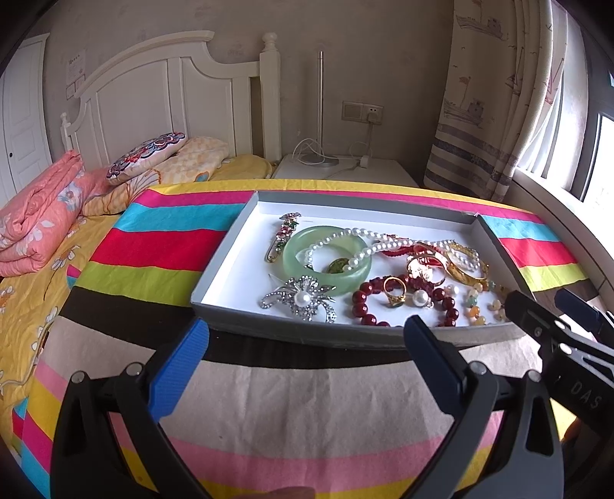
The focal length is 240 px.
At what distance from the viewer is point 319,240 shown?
22.4 centimetres

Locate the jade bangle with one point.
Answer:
(326, 255)

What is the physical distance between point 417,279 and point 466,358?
8.1cm

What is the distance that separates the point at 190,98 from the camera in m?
0.791

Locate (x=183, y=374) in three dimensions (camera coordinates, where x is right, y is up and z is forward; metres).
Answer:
(-0.049, -0.049, 0.077)

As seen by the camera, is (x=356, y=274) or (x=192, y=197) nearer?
(x=356, y=274)

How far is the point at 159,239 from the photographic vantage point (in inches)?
9.88

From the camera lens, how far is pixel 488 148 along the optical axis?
0.537 m

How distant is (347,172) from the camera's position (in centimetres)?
80.4

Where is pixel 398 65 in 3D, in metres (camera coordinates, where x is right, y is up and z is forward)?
(0.383, 0.778, 0.694)

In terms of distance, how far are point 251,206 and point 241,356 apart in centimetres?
16.7

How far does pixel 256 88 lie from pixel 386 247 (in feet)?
3.054

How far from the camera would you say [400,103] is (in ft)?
2.644

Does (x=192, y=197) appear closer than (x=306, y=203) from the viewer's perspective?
No

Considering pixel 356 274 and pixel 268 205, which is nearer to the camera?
pixel 356 274

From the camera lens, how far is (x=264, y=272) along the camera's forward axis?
207 millimetres

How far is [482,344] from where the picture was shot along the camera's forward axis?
0.145m

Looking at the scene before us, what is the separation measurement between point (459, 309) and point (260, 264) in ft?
0.613
